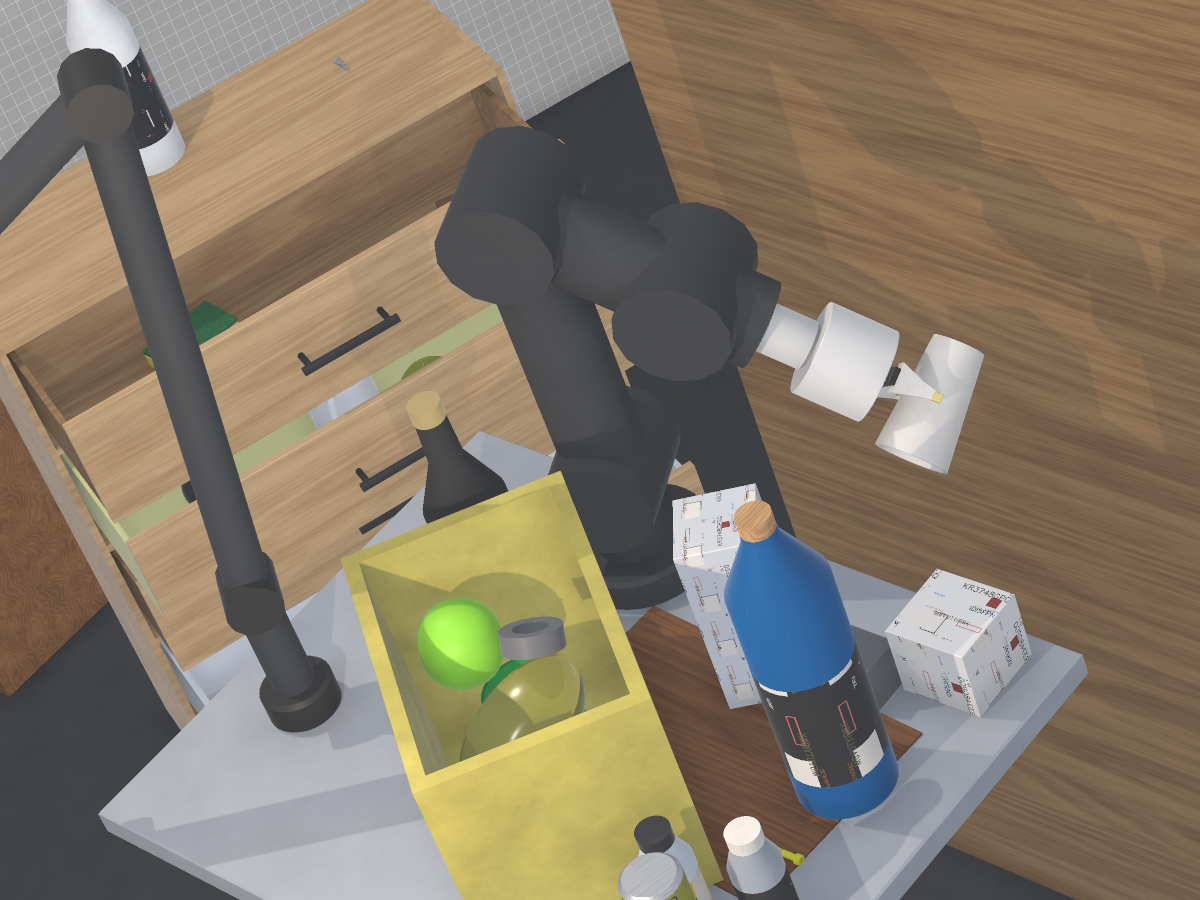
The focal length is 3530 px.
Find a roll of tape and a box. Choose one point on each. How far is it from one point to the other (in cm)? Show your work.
Roll of tape: at (532, 638), depth ≈ 288.7 cm
Box: at (958, 642), depth ≈ 291.5 cm
Difference in the image plane ≈ 35.1 cm
Depth difference = 291.5 − 288.7 = 2.8 cm
Total distance = √(difference in the image plane² + depth difference²) = √(35.1² + 2.8²) = 35.2 cm
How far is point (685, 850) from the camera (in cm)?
280.0
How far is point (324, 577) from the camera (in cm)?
425.7
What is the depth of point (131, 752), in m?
4.646
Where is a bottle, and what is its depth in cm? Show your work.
Pixel: (756, 863)
Edges: (728, 874), (781, 853)
Apparent span = √((781 − 728)² + (874 − 853)²) = 57 px
Physical span ≈ 4.5 cm
Distance = focal length × physical span / apparent span = 3530 × 4.5 / 57 = 278.7 cm
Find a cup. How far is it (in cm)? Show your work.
Pixel: (930, 420)
Edges: (909, 461), (958, 341)
Apparent span = √((958 − 909)² + (461 − 341)²) = 130 px
Physical span ≈ 11.0 cm
Distance = focal length × physical span / apparent span = 3530 × 11.0 / 130 = 298.7 cm
